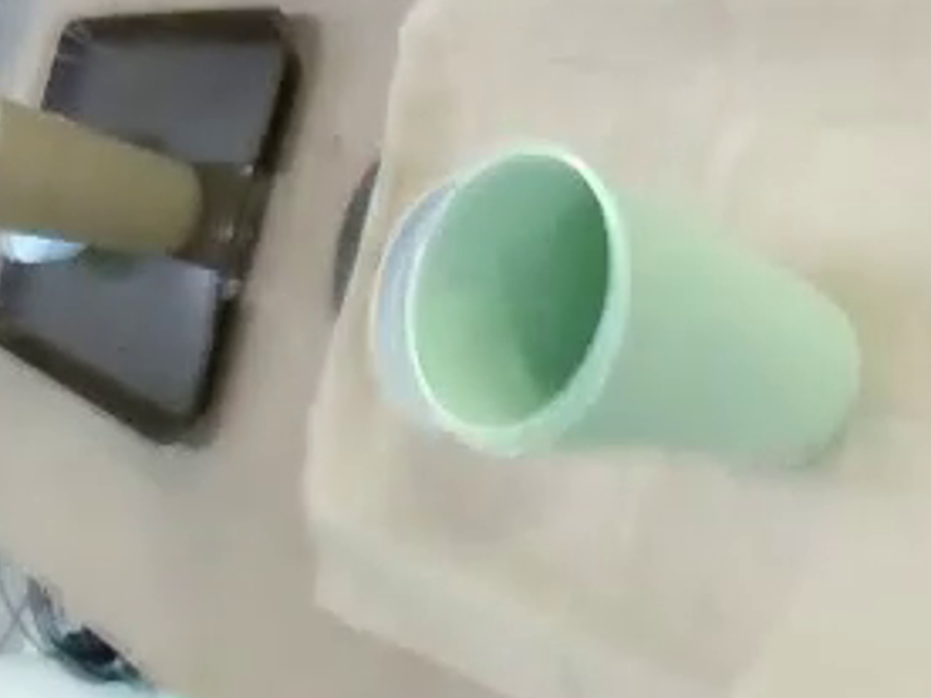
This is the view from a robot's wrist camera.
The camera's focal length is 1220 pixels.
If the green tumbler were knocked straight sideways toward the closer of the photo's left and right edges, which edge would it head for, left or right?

right

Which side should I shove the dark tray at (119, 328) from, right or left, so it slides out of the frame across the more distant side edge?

left

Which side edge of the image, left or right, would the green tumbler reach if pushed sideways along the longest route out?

left

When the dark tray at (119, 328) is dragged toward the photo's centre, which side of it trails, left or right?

left

